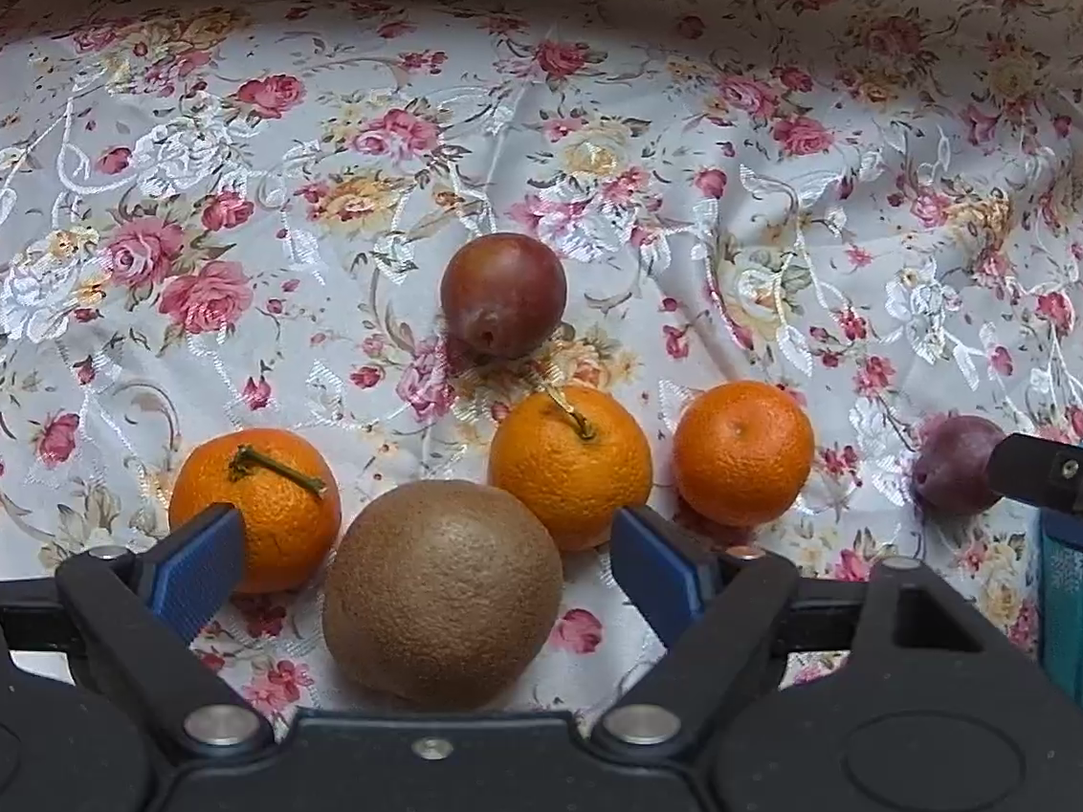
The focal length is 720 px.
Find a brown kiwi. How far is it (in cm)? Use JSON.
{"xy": [441, 603], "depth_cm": 13.9}
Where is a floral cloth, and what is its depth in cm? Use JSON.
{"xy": [101, 80], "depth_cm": 24.9}
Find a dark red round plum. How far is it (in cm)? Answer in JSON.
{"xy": [952, 460], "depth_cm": 18.0}
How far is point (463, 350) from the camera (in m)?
0.210
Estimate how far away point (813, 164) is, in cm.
24.6
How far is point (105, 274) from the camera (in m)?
0.213
